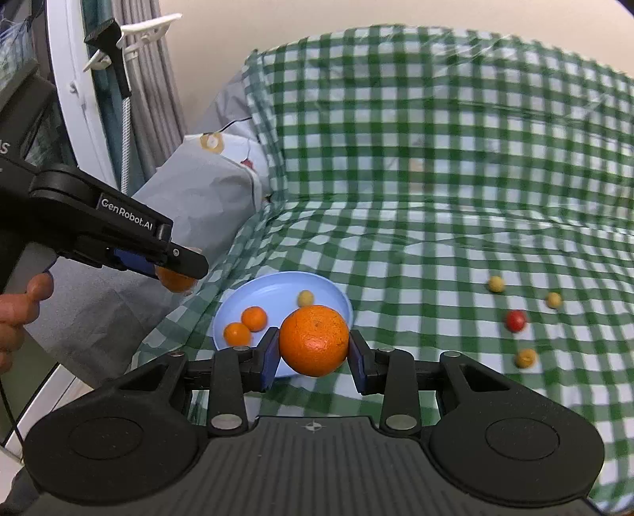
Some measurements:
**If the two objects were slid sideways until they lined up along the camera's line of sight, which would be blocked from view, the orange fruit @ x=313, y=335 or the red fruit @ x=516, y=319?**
the red fruit

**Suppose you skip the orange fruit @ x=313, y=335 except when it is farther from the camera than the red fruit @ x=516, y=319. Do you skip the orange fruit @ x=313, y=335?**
yes

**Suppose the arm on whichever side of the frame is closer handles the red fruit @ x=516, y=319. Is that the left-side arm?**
no

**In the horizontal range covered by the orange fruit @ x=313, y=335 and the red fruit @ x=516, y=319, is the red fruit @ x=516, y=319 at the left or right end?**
right

